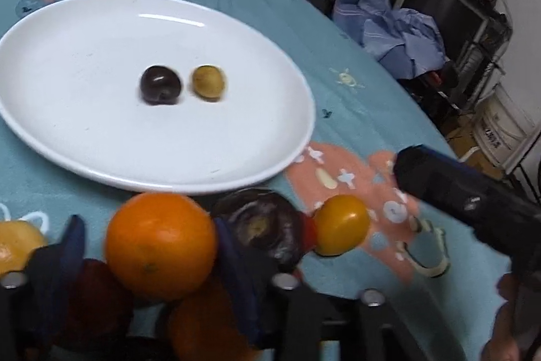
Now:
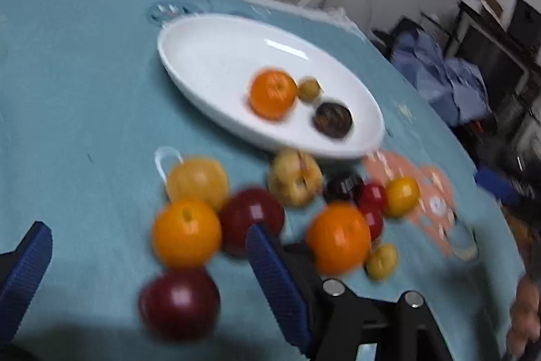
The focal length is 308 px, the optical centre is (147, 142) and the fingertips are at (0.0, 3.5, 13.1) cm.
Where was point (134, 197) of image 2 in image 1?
out of view
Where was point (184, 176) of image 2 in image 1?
out of view
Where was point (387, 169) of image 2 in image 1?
[321, 171]
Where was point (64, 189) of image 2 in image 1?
out of view
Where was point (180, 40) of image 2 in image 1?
[25, 41]
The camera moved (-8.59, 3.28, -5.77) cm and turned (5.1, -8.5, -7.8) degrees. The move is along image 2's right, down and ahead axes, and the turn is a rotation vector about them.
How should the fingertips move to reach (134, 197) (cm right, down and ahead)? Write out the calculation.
Same point in image 1: out of view, so can't triangulate
Depth by eye ≈ 19.0 cm
Right of the camera = (x - centre x) × depth / focal length = (134 - 147) × 19.0 / 308 = -0.8 cm
Down from the camera = (y - centre y) × depth / focal length = (197 - 142) × 19.0 / 308 = 3.4 cm
Offset = (right, down, depth) - fingertips = (-0.8, 3.4, 19.0) - (0.0, 3.5, 13.1) = (-0.8, -0.1, 5.9) cm
Between the fingers? no
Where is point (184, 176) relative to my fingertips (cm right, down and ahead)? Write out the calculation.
Same point in image 1: out of view, so can't triangulate
Depth by eye ≈ 17.6 cm
Right of the camera = (x - centre x) × depth / focal length = (184 - 147) × 17.6 / 308 = 2.1 cm
Down from the camera = (y - centre y) × depth / focal length = (176 - 142) × 17.6 / 308 = 1.9 cm
Offset = (right, down, depth) - fingertips = (2.1, 1.9, 17.6) - (0.0, 3.5, 13.1) = (2.1, -1.6, 4.5) cm
Between the fingers? no
